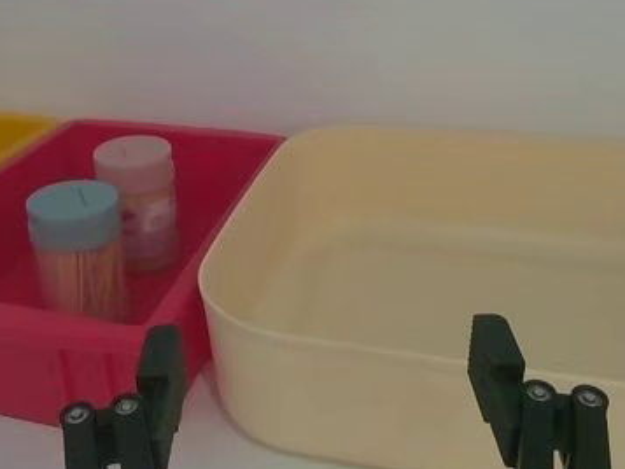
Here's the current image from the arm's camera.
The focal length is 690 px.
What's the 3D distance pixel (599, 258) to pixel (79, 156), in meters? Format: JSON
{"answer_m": 0.383}

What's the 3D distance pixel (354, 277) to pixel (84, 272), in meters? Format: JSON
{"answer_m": 0.176}

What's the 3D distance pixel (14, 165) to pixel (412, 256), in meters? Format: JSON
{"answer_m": 0.274}

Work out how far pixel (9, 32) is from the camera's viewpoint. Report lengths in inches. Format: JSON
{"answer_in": 21.2}

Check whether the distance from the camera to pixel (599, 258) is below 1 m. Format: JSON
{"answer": true}

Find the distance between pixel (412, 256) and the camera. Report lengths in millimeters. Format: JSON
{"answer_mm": 482}

